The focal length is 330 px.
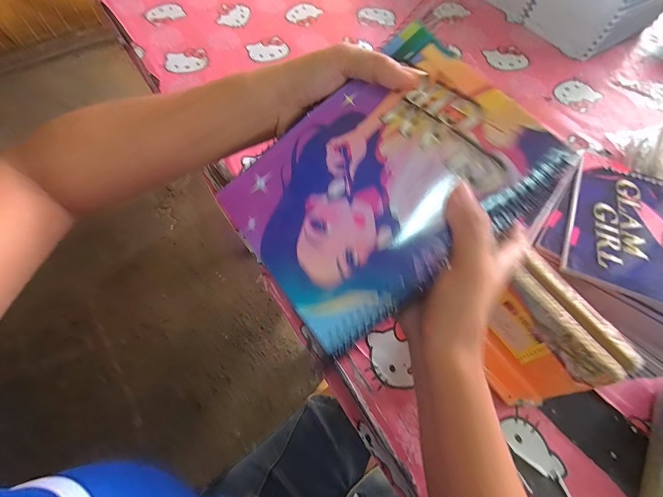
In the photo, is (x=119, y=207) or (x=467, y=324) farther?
(x=119, y=207)

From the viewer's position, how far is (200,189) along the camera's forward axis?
1549 mm

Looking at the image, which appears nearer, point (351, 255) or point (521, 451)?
point (351, 255)

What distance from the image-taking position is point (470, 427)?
20.2cm

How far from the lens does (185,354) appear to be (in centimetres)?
120.8

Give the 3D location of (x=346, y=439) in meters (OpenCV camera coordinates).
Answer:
(0.021, 0.262, 0.450)

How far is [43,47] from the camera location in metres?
1.25

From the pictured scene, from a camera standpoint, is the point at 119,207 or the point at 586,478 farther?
the point at 119,207

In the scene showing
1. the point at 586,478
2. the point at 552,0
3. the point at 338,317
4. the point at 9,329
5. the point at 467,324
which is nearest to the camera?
the point at 467,324

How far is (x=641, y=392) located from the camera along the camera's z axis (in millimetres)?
350

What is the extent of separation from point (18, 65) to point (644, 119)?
1.93 m

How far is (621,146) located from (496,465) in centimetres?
55.9

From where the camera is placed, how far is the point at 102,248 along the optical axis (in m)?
1.33

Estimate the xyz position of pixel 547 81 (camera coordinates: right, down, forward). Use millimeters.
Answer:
(393, -305, 598)

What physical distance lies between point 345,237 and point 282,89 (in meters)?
0.12

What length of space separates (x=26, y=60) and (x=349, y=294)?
5.740 ft

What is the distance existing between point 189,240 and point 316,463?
4.079 feet

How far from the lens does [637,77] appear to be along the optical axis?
61.2 cm

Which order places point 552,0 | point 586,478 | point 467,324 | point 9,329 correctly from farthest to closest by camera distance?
point 9,329, point 552,0, point 586,478, point 467,324

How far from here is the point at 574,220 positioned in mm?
316

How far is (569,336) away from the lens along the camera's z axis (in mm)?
272

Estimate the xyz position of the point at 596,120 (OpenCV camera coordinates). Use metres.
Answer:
(0.443, -0.214, 0.549)

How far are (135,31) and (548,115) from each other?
0.82 metres
